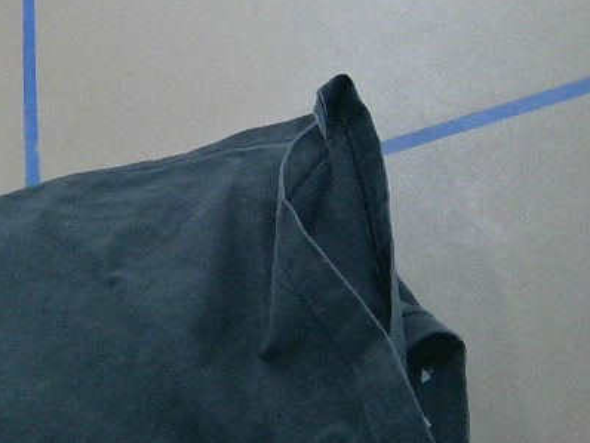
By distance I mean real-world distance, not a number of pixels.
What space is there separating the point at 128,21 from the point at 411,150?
240mm

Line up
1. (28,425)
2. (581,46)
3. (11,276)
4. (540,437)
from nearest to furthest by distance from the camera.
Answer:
1. (540,437)
2. (28,425)
3. (11,276)
4. (581,46)

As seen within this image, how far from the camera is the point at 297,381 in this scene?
317 mm

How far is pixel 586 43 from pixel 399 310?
20.2cm

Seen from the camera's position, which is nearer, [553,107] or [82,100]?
[553,107]

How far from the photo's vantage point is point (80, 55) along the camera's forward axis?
482 mm

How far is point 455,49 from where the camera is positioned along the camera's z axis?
420 mm

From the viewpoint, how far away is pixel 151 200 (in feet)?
1.299

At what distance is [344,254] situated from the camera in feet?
1.127

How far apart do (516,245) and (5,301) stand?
0.269 metres

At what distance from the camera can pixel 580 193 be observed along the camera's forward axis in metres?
0.353

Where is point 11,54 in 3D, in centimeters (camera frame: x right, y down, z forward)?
(-21.3, -12.6, 49.8)

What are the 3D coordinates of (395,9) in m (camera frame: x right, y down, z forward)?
(0.064, -0.136, 0.448)

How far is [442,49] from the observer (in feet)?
1.384

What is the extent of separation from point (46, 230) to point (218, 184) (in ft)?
0.339

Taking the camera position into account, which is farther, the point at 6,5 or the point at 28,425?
the point at 6,5

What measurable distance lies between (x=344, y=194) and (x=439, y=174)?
54 mm

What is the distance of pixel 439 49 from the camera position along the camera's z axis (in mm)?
422

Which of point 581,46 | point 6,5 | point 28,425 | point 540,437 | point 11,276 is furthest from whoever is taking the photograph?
point 6,5

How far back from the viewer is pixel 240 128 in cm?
41.7

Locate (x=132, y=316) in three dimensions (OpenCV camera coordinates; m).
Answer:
(-0.086, 0.050, 0.357)

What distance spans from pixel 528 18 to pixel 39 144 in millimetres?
316

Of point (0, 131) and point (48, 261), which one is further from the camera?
point (0, 131)
